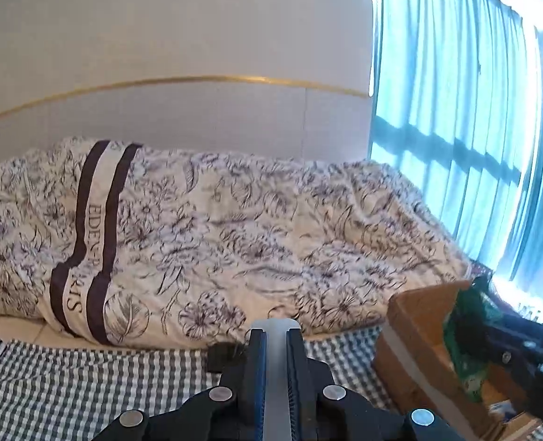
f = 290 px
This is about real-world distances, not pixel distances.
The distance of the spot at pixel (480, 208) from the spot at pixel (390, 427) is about 2.224 meters.
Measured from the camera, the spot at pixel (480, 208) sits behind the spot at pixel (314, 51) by 0.565 meters.
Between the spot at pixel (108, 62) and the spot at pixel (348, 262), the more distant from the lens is the spot at pixel (108, 62).
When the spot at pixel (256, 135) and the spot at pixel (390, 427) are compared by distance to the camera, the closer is the spot at pixel (390, 427).
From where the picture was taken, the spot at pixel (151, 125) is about 1.106 meters away.
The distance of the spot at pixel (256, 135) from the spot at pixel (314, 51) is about 0.485 meters.
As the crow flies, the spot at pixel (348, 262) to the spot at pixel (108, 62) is 1.245 meters.
